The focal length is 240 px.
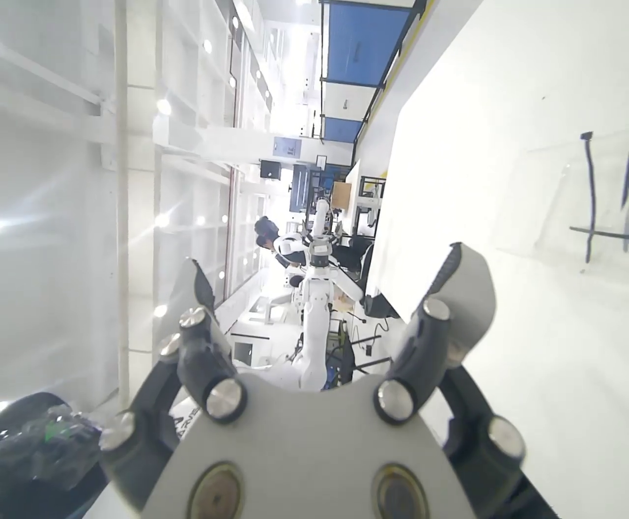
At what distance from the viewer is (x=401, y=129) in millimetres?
682

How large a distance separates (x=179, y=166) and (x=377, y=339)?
4766mm

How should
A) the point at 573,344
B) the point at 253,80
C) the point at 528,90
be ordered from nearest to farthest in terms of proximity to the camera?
the point at 573,344, the point at 528,90, the point at 253,80

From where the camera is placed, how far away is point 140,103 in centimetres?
364.8

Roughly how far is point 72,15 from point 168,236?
3137mm

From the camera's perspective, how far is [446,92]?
0.439 m

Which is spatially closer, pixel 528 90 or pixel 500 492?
pixel 500 492

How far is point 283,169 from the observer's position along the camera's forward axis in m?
5.579

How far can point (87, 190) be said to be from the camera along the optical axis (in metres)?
3.281

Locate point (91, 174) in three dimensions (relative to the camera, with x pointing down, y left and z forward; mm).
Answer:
(-1123, 3469, 3313)

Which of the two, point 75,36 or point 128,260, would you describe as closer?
point 75,36

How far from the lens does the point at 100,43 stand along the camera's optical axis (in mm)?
3087

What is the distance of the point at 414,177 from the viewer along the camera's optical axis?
1.785 ft

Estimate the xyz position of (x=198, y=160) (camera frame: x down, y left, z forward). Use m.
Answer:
(-1.942, 2.654, 4.867)

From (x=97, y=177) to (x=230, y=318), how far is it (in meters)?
3.865

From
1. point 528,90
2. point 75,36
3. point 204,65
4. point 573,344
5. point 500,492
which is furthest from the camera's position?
point 204,65

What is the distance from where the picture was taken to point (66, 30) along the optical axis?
103.56 inches

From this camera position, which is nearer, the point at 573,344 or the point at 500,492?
the point at 500,492

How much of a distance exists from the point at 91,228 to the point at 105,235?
231 mm

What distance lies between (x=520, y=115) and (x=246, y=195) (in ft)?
19.860

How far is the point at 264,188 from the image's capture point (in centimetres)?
569.1

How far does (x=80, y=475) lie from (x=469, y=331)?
68.2cm

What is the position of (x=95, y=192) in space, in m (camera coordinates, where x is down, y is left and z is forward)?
(-0.874, 3.492, 3.396)
